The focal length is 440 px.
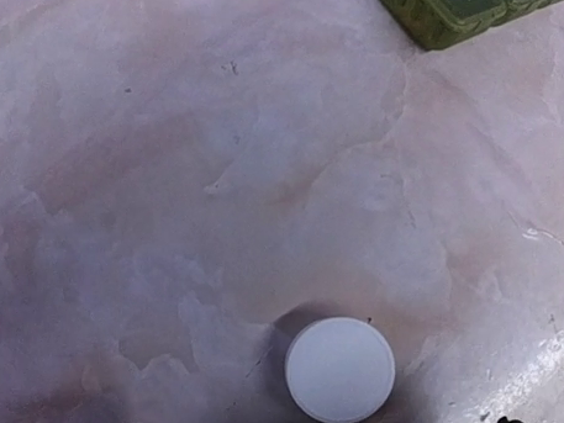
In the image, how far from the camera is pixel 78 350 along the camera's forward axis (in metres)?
0.117

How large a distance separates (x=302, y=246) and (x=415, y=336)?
4.2 cm

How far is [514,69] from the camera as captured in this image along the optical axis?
144 millimetres

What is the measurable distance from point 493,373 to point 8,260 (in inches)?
6.23

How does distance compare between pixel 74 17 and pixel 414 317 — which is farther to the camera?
pixel 74 17

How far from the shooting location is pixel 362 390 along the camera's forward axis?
111 mm

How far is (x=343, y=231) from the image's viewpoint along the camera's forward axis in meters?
0.127

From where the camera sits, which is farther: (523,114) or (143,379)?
(523,114)

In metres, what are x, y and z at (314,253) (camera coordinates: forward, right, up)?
(0.125, 0.009, -0.012)

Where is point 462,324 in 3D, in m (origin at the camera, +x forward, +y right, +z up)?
(0.119, 0.054, -0.034)

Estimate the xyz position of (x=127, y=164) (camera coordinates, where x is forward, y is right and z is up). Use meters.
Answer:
(0.132, -0.049, 0.015)

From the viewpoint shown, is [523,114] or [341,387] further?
[523,114]

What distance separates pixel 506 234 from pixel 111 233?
0.124 meters

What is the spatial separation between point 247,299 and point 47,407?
73 millimetres

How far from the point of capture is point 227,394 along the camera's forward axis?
0.376ft

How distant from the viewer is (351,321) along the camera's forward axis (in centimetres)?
11.7

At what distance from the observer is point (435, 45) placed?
13.5cm

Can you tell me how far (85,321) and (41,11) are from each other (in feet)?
0.415

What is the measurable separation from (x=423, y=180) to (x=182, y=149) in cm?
7.6

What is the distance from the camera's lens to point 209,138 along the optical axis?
0.134 meters

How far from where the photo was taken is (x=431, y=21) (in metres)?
0.127
